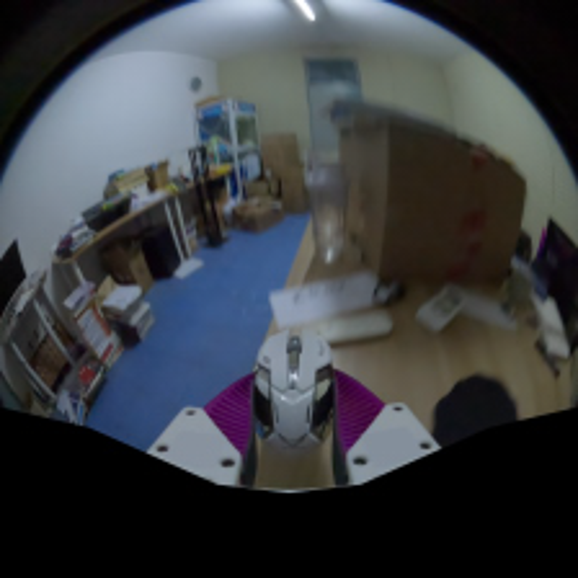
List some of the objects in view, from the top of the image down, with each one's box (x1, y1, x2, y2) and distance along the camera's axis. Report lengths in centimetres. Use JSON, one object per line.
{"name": "large cardboard box", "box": [341, 114, 526, 284], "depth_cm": 31.9}
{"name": "large cardboard box", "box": [261, 134, 302, 175], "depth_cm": 266.9}
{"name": "clear plastic bottle", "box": [304, 155, 348, 263], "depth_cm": 42.0}
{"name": "large cardboard box", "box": [144, 160, 170, 191], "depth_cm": 180.5}
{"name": "large cardboard box", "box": [279, 165, 310, 214], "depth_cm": 280.6}
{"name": "large cardboard box", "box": [103, 168, 150, 199], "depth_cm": 161.3}
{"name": "large cardboard box", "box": [245, 181, 271, 199], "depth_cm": 286.8}
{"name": "large cardboard box", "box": [232, 199, 284, 232], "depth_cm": 247.6}
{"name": "large cardboard box", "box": [101, 240, 155, 294], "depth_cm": 153.8}

